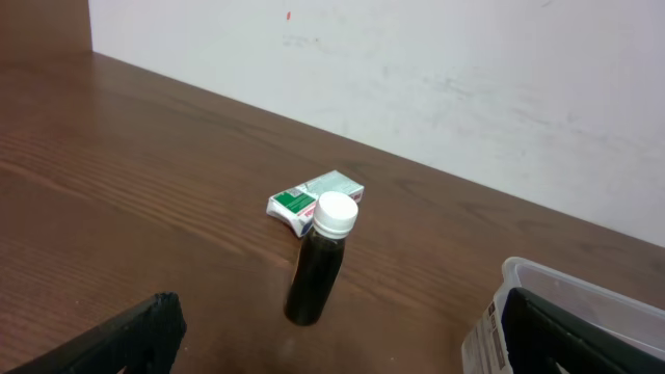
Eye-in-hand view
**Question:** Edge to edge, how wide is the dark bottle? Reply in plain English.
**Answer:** About 1.2 inches across.

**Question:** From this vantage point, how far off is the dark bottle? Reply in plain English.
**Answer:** That's 9.1 inches.

